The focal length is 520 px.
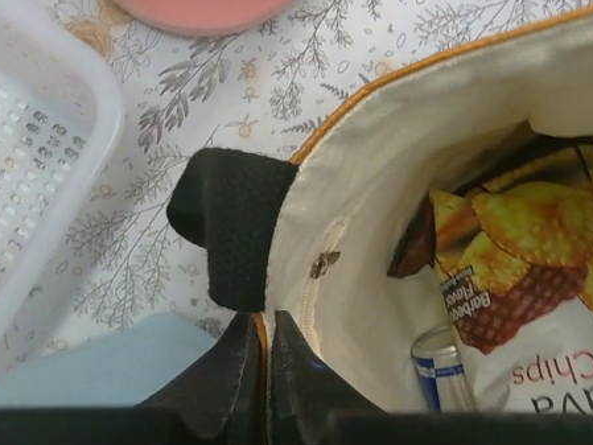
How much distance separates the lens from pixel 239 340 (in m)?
0.11

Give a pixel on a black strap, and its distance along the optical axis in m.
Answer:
(234,226), 0.124 m

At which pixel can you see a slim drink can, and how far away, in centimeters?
(440, 371), 31.8 centimeters

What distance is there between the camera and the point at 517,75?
12.3 centimetres

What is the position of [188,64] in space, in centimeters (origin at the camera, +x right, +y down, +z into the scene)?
(-7.6, -11.1, 36.8)

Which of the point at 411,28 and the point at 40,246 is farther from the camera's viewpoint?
the point at 411,28

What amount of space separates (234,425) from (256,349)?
0.131ft

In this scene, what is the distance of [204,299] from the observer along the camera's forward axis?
1.209 feet

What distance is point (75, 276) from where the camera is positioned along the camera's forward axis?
0.36 meters

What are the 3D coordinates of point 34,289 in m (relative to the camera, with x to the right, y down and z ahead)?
(-0.188, 0.048, 0.360)

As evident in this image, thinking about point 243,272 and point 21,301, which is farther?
point 21,301

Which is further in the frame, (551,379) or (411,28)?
(411,28)

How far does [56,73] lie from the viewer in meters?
0.29

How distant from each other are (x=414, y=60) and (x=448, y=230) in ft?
0.45

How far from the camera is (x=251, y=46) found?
371 millimetres

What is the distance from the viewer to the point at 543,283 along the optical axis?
28.0 cm

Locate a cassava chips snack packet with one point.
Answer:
[559, 279]

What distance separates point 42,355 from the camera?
14.17 inches

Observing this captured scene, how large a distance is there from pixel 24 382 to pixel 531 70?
1.237ft

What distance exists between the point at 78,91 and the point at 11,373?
0.21m
